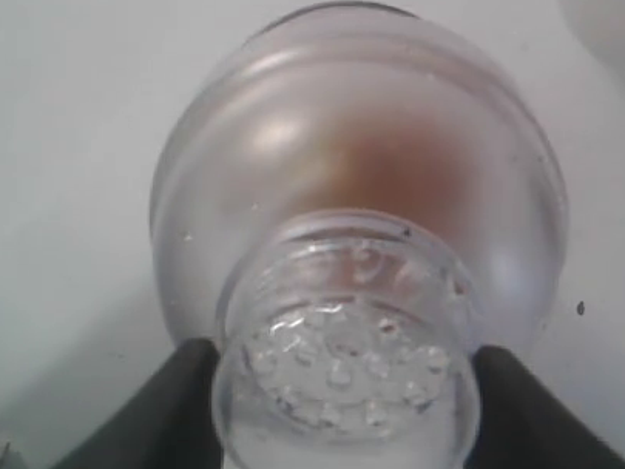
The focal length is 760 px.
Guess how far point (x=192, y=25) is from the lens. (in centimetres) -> I'd estimate 37.9 centimetres.
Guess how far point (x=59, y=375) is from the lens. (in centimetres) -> I'd estimate 37.0 centimetres.
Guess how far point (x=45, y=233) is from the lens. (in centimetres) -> I'd estimate 38.0 centimetres.
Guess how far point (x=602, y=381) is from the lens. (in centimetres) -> I'd estimate 32.9 centimetres.
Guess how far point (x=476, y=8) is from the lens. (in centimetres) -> I'd estimate 35.8 centimetres.
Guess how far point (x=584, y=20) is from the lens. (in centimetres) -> I'd estimate 34.7 centimetres.
